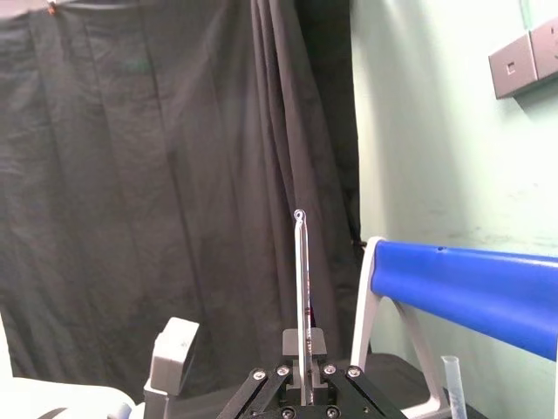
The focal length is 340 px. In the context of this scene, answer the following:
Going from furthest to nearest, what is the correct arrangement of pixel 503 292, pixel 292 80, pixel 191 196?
1. pixel 191 196
2. pixel 292 80
3. pixel 503 292

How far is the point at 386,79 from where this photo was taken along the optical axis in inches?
42.36

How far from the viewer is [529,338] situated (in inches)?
9.68

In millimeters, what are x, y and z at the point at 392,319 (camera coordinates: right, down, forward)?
(387, 365, 1201)

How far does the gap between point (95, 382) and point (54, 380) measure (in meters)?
0.142

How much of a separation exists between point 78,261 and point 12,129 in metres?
0.509

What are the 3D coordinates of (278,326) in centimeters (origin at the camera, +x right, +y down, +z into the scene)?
(-1.2, 35.2, 108.8)

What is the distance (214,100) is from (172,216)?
416 mm

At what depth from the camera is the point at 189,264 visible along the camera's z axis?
3.821ft

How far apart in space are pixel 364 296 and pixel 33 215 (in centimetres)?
119.6

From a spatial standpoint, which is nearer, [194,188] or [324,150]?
[324,150]

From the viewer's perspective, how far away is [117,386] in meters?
1.168

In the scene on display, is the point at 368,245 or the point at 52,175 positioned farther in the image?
the point at 52,175

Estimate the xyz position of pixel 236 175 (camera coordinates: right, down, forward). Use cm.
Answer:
(-15.4, -13.2, 115.7)

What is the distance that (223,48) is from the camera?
3.810 ft

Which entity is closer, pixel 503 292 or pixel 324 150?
pixel 503 292

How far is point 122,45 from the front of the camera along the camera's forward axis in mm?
1167

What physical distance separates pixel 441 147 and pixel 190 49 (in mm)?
869

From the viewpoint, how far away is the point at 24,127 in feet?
3.851

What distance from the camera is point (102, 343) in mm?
1168

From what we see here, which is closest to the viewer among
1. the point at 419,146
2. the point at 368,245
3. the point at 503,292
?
the point at 503,292

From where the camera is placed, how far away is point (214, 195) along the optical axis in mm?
1163

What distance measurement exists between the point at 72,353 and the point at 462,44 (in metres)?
1.473
